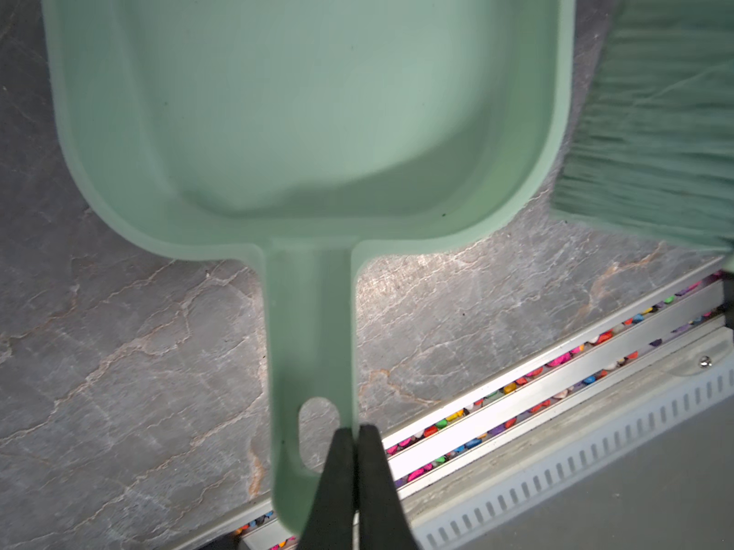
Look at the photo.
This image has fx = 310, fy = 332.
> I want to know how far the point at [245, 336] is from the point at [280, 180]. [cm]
9.5
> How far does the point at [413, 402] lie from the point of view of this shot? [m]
0.224
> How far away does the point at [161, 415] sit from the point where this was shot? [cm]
18.8
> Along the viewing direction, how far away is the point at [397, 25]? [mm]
133
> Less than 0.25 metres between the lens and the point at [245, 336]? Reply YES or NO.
YES.
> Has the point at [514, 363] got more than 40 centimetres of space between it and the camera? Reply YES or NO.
NO.
